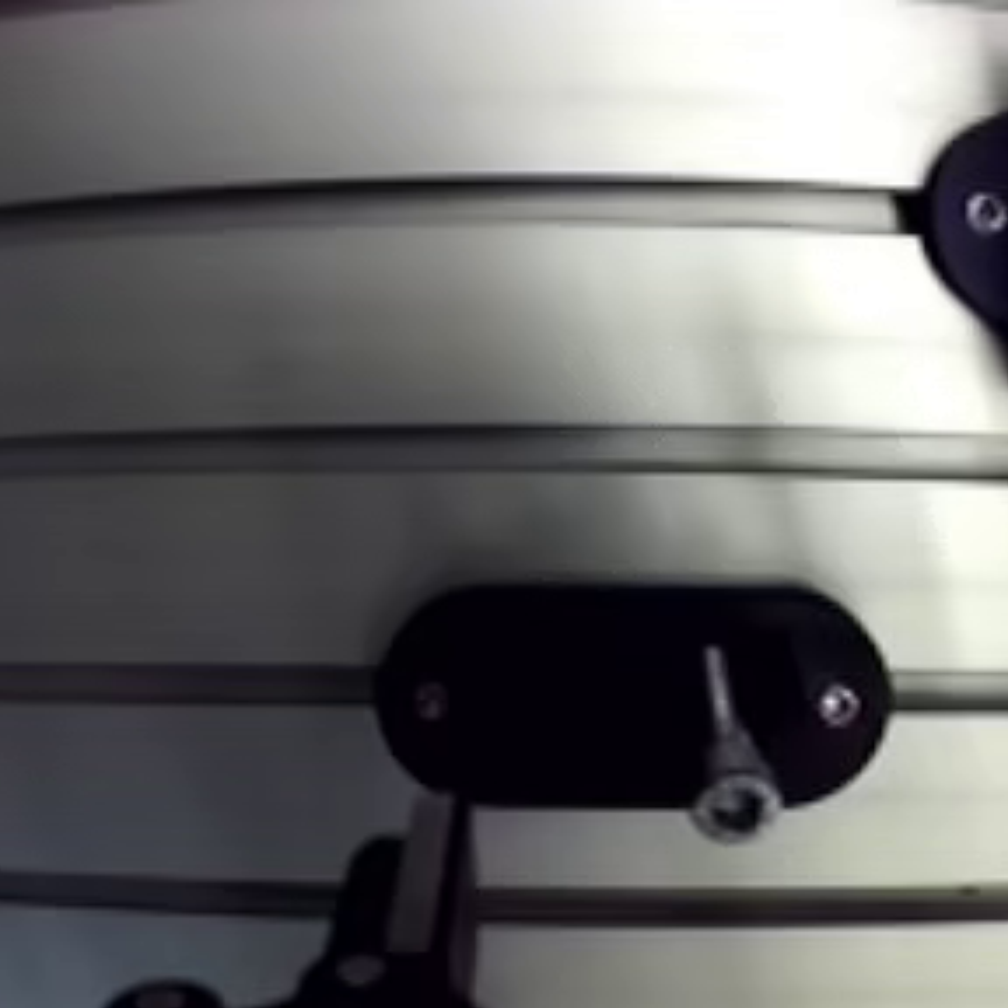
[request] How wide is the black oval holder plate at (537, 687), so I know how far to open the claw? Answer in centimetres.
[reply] 4.4 centimetres
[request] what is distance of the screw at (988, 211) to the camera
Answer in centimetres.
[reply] 24.4 centimetres
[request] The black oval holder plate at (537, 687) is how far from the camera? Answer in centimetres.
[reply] 26.4 centimetres
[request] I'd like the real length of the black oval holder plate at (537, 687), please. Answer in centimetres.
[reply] 10.4 centimetres
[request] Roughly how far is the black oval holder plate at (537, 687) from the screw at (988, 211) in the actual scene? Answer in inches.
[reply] 5.1 inches
